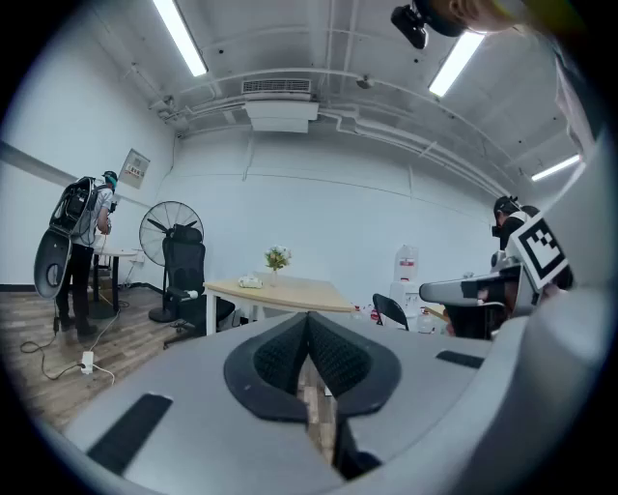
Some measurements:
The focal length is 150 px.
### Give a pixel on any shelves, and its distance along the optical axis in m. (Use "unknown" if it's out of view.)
unknown

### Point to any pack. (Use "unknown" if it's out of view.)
column 251, row 281

